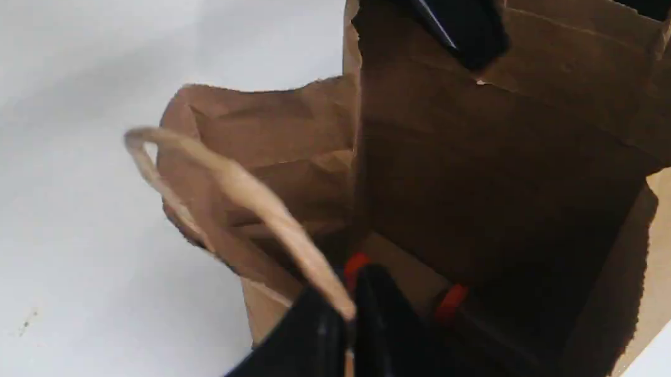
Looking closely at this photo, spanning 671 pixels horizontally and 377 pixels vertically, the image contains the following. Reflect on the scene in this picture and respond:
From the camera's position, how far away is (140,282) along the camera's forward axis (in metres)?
0.460

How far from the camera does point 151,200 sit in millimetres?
514

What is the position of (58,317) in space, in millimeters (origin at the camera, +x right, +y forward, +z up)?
(-210, 444, -97)

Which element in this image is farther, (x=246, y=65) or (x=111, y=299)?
(x=246, y=65)

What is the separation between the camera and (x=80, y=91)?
61.6 cm

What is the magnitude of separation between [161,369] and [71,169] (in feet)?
0.758

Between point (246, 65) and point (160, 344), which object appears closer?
point (160, 344)

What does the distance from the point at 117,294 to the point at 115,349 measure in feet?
0.153

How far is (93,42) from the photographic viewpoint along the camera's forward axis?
673mm

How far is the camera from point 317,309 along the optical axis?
0.093m

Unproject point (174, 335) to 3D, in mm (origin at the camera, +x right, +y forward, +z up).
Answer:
(-119, 429, -109)

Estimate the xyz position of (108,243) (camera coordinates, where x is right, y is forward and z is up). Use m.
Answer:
(-0.190, 0.486, -0.046)

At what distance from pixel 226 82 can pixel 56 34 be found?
0.769ft

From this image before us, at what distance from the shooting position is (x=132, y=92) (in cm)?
61.1

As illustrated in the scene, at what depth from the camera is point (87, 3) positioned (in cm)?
72.9

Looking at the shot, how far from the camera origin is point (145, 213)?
0.505 meters

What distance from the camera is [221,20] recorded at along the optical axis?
0.694m

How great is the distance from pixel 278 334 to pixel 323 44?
59.9cm

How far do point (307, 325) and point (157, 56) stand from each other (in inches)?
24.52

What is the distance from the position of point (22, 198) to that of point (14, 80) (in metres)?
0.182

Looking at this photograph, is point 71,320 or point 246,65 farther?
point 246,65
